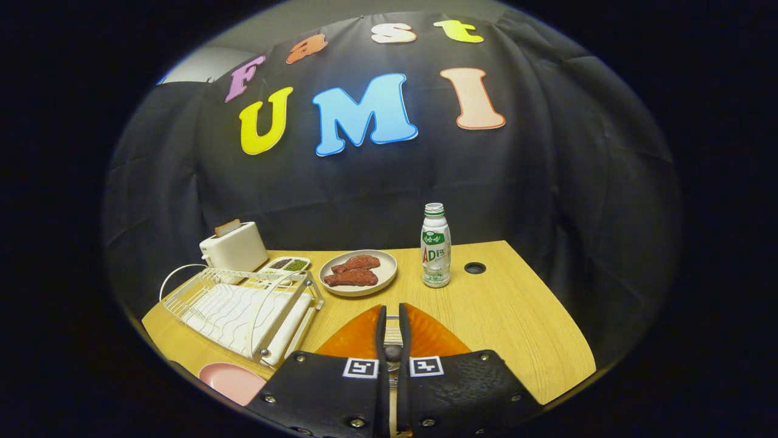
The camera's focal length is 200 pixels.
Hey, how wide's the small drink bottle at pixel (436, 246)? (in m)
0.06
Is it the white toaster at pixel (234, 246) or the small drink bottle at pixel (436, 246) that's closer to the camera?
small drink bottle
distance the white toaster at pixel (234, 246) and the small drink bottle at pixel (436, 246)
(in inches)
22
